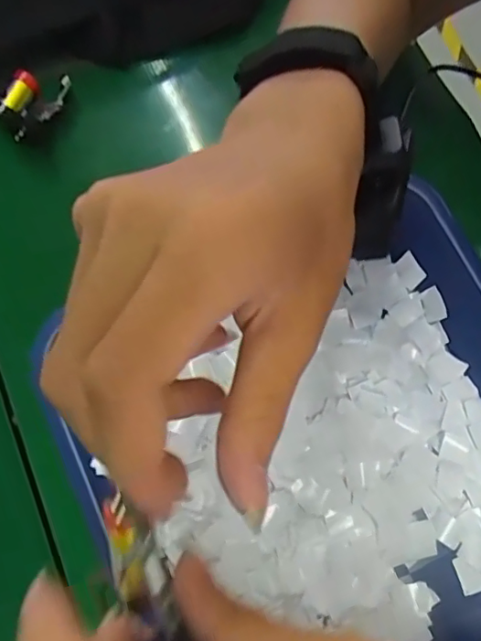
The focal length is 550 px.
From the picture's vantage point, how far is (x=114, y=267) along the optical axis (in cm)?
14.2

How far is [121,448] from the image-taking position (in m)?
0.130

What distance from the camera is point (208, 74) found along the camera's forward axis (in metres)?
0.424

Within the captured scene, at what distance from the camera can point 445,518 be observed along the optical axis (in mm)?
277

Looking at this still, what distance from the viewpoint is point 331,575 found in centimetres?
26.8

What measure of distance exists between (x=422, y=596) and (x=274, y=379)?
0.189 m

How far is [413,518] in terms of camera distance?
27.8cm

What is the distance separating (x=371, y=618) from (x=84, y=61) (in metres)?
0.412

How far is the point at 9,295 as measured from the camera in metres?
0.445

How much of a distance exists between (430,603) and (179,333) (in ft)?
0.749

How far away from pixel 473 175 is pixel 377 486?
22.4 cm

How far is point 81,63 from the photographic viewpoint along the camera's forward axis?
1.416 feet

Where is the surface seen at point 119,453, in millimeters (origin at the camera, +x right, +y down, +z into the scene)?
(-28, 33, 131)

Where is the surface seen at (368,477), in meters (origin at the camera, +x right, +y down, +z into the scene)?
(0.071, 0.090, 0.287)

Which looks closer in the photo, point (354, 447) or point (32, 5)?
point (354, 447)

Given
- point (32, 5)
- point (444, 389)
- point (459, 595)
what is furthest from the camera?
point (32, 5)

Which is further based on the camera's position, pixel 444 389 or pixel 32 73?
pixel 32 73

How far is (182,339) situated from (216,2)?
0.367m

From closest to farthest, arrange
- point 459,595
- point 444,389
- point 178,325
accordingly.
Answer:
point 178,325 → point 459,595 → point 444,389

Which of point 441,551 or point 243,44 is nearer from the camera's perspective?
point 441,551

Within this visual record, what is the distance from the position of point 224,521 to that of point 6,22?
0.349 meters

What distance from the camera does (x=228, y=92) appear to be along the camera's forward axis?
42.1 centimetres

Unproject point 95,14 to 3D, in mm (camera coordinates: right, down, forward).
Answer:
(-92, -196, 414)
